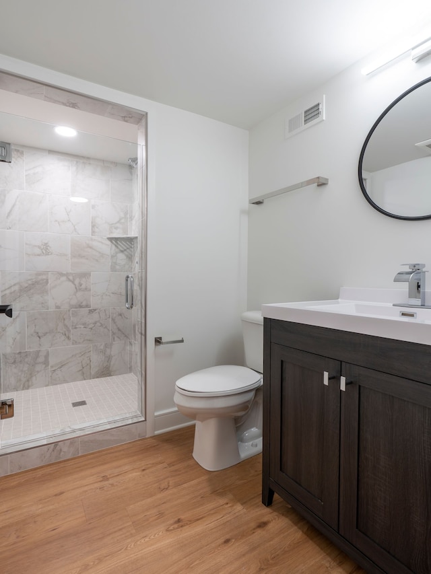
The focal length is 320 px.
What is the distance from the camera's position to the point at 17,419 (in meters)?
2.06

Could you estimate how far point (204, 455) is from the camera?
1.78 metres

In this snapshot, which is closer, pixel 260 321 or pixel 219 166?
pixel 260 321

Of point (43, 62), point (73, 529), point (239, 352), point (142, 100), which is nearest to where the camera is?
point (73, 529)

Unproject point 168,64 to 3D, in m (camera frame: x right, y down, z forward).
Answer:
(-0.26, -1.22, 1.74)

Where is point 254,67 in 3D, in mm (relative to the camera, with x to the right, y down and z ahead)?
(214, -1213, 1756)

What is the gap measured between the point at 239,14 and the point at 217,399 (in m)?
1.82

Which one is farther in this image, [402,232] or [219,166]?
[219,166]

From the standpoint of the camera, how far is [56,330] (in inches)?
96.3

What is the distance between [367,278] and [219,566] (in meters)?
1.39

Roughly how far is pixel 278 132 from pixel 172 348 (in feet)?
5.48

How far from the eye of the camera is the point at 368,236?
1.64 m

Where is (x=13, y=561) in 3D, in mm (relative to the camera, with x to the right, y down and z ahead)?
(-754, 1024, 1184)

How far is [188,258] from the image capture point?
2.25 m

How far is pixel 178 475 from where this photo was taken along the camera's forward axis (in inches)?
67.1

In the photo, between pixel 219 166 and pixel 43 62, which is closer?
pixel 43 62

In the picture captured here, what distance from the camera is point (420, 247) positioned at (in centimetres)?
143

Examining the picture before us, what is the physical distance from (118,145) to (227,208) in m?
0.89

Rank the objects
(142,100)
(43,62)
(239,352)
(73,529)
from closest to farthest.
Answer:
(73,529), (43,62), (142,100), (239,352)

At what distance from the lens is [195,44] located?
159 cm

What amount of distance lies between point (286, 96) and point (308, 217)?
0.79m

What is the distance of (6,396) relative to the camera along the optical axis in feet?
6.78

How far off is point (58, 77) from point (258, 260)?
169cm
